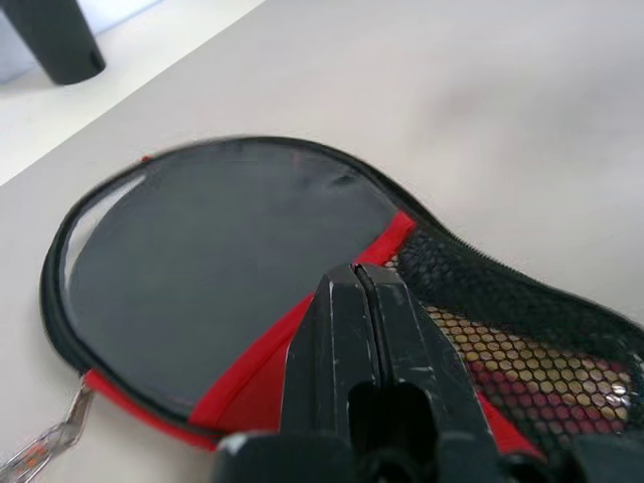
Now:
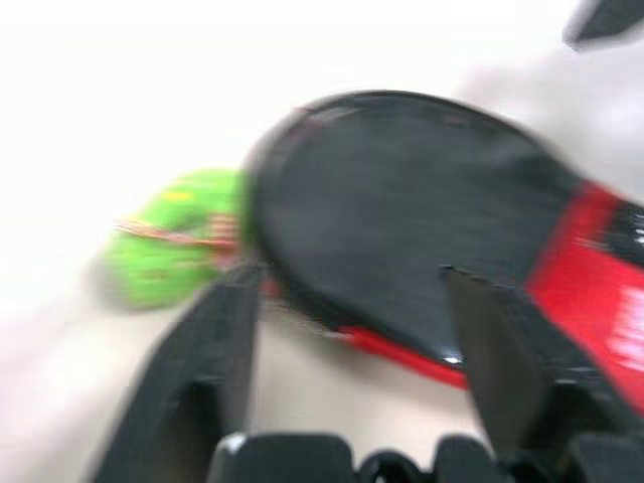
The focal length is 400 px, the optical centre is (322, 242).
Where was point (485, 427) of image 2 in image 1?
on the gripper
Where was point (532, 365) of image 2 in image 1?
on the gripper
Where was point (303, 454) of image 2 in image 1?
on the gripper
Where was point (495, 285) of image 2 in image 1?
on the gripper
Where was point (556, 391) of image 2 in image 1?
on the gripper
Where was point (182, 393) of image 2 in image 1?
on the gripper
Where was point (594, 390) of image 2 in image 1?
on the gripper
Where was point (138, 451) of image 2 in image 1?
on the gripper
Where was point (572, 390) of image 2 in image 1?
on the gripper
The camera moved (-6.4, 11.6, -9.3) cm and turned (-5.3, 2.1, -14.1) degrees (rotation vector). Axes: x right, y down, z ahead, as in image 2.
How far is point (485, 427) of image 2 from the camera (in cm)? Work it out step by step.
Match in image 1: it moves with the camera, so can't triangulate
Depth: about 8.0 cm
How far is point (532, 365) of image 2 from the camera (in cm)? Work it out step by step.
Match in image 1: it moves with the camera, so can't triangulate
Depth: about 6.6 cm
